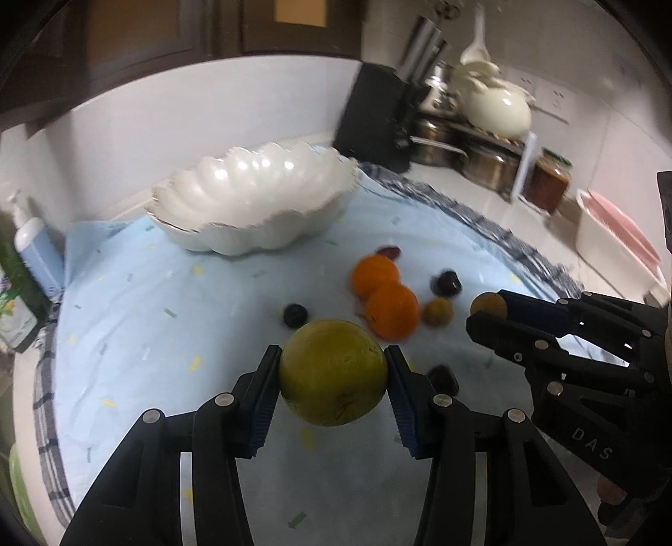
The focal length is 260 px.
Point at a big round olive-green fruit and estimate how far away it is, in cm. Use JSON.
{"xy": [332, 370], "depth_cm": 8.9}
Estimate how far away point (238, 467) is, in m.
0.13
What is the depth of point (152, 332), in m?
0.20
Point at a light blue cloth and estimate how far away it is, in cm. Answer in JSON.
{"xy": [159, 325], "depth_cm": 20.7}
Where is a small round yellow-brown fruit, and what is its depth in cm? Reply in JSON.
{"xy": [488, 302], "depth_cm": 13.0}
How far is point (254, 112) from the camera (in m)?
0.38
